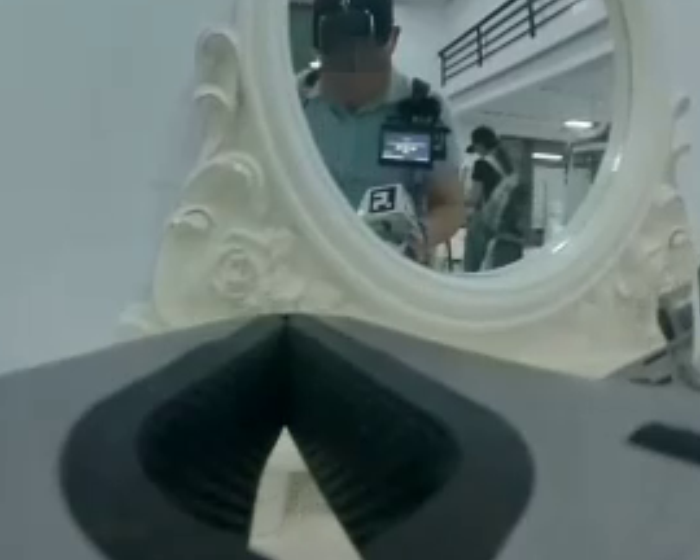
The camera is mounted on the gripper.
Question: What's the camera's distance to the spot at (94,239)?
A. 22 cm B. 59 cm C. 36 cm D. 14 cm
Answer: C

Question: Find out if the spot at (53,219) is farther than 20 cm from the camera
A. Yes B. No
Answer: A

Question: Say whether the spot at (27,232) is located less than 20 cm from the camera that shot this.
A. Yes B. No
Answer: B

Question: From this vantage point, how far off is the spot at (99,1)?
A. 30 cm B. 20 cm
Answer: A

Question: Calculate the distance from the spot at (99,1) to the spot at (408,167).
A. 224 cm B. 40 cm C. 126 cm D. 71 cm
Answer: B

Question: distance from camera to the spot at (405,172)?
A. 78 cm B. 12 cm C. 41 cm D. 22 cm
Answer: C

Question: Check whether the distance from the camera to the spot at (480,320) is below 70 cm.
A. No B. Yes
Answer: B

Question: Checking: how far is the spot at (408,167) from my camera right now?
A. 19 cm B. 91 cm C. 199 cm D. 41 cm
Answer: D

